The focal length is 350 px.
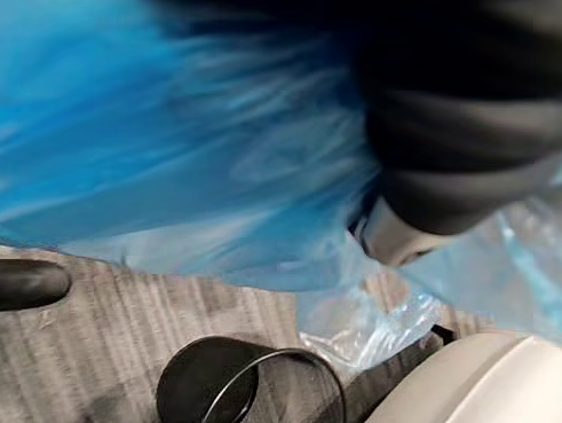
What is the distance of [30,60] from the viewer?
0.249 ft

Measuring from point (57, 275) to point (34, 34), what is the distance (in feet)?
1.828

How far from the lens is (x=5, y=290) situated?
511 mm

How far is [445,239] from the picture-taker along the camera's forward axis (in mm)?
79

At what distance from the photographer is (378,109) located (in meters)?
0.061

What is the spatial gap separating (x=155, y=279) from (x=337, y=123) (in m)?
0.596

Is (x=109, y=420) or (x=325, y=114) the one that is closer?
(x=325, y=114)

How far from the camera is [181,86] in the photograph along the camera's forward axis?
0.075 m

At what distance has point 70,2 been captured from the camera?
0.229ft

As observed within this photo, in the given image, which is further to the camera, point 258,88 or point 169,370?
point 169,370

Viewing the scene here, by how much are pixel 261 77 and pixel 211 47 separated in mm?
11

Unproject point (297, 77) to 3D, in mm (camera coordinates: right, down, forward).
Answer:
(4, -28, 74)

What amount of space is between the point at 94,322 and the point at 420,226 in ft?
1.996

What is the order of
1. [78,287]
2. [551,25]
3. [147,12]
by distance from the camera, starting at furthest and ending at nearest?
[78,287] → [147,12] → [551,25]

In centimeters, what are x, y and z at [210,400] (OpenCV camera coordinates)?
(-8.5, 23.1, 42.8)

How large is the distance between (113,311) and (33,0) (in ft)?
1.931

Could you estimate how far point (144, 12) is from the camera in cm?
6.8

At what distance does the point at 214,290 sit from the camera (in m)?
0.662

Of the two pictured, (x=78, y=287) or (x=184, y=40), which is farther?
(x=78, y=287)

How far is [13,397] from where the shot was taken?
519 millimetres

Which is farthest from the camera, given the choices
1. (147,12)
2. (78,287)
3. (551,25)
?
(78,287)

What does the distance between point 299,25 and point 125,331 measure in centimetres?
62.2

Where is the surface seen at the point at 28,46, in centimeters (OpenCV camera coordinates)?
(-4.8, -3.1, 7.5)
